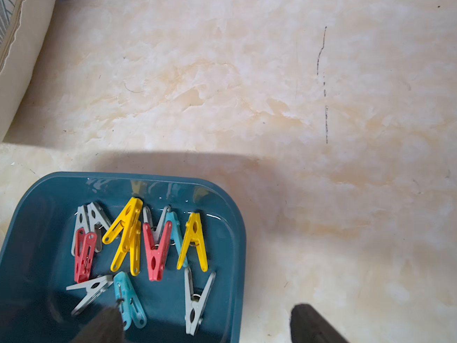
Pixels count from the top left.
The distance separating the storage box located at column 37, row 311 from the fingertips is 25.0 cm.
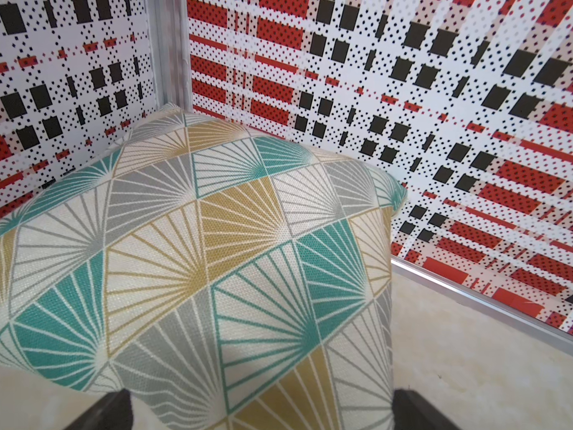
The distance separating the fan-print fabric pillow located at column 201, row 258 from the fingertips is 11.7 cm.
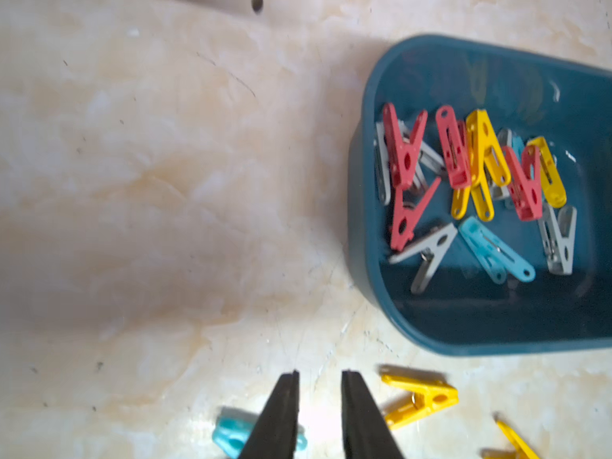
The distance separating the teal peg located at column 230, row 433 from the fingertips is 9.8 cm.
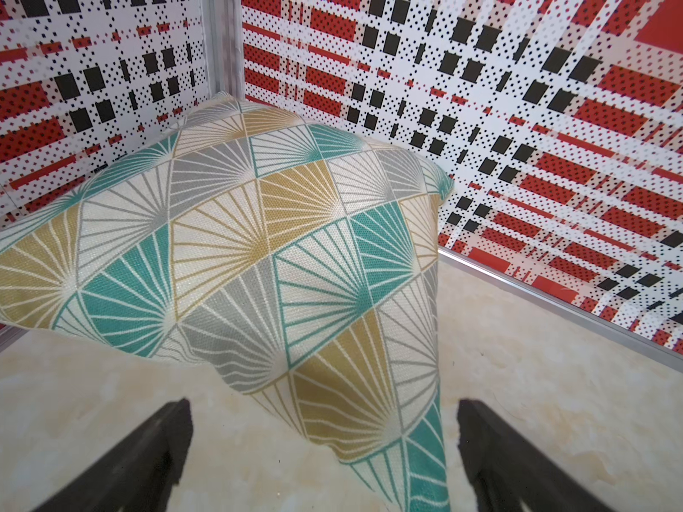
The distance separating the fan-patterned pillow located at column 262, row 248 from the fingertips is 13.2 cm.
